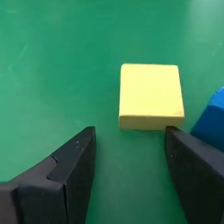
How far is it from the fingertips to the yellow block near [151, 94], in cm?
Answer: 2.6 cm.
